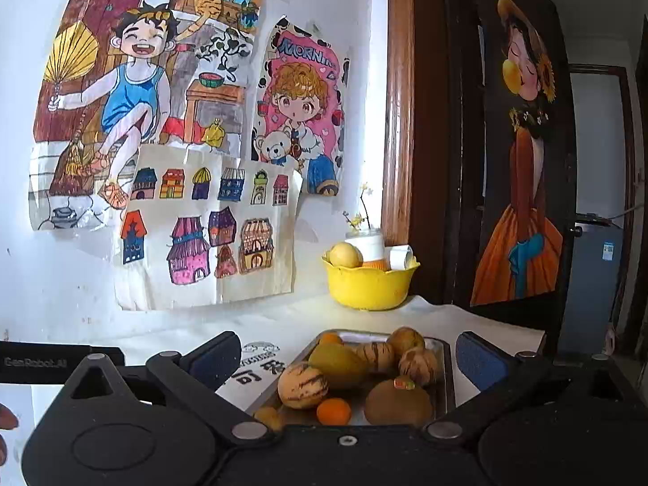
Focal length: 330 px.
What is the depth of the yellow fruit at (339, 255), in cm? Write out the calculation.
Actual size ≈ 6.1 cm
Edges: (328, 255), (360, 255)
Size in the image = 360 − 328 = 32 px
Depth = focal length × actual size ÷ size in the image = 330 × 6.1 ÷ 32 = 62.9 cm
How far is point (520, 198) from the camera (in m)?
1.160
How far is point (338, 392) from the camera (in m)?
0.351
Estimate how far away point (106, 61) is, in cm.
32.3
